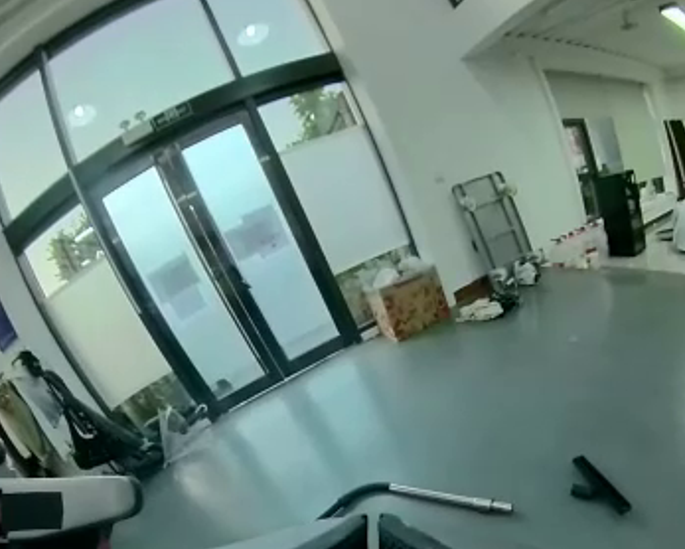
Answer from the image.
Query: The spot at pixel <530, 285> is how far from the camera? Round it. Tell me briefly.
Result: Around 9 feet.
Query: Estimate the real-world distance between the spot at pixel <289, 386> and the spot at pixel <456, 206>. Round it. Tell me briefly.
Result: Roughly 8 feet in a straight line.
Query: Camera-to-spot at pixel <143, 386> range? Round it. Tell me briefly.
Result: Estimated at 8 feet.
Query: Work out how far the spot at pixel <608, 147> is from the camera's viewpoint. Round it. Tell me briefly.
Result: 13 feet, roughly.
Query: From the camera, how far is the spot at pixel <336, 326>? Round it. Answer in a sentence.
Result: I'd say 10 feet.
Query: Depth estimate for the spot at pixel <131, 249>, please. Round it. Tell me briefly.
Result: Somewhere near 8 feet.
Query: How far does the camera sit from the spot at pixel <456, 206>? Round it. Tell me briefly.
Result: Looks like 10 feet.
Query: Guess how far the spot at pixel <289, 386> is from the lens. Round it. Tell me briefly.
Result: About 9 feet.
